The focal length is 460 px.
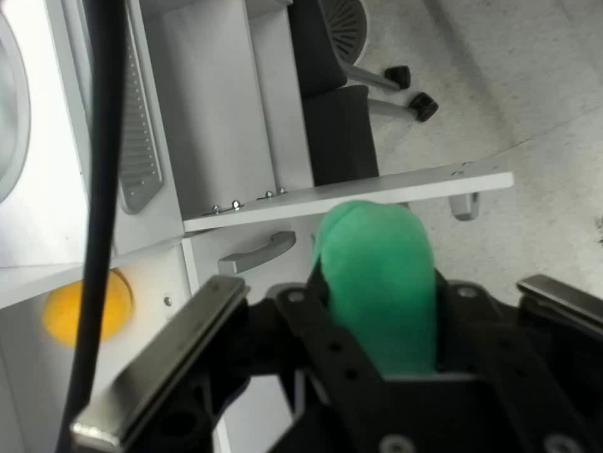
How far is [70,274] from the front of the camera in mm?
270

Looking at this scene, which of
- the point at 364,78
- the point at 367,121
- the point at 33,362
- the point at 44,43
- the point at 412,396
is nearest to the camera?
the point at 412,396

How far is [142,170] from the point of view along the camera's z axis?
1.056 ft

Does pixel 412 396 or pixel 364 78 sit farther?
pixel 364 78

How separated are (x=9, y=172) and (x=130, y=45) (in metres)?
0.119

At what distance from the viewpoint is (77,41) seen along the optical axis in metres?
0.279

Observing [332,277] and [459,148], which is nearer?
[332,277]

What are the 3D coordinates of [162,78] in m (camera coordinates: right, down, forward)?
(-0.153, -0.164, 0.505)

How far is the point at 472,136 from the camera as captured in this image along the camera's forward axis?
3.362 feet

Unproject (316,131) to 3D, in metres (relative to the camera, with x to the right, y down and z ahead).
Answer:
(0.021, -0.138, 0.670)

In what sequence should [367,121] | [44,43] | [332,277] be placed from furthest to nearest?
[367,121]
[44,43]
[332,277]

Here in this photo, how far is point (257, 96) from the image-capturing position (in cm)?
52.4

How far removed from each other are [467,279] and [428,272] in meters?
1.013

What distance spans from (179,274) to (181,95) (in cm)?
24.8

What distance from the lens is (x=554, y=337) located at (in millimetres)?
114

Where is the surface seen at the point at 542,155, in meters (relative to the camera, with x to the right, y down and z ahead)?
(0.500, -0.148, 0.973)

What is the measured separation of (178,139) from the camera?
1.703 ft

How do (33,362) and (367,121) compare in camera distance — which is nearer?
(33,362)

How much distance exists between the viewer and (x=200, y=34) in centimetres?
52.2

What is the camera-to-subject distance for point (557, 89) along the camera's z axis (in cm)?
93.8

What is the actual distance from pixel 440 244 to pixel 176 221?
2.813ft

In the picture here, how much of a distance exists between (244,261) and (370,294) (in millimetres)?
278

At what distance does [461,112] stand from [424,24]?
211 mm
